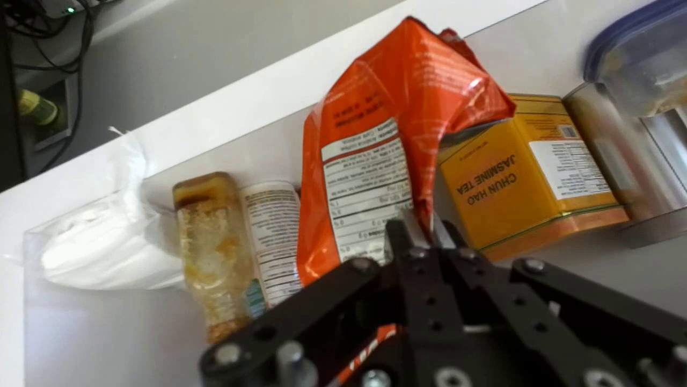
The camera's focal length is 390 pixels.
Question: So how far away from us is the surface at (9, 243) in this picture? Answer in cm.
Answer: 28.0 cm

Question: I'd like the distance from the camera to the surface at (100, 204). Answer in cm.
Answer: 26.7 cm

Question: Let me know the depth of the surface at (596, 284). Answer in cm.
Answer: 11.3 cm

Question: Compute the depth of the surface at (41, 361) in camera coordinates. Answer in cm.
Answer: 26.0 cm

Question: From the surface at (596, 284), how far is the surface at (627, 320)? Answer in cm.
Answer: 1.6 cm

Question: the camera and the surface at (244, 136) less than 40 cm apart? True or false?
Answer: true

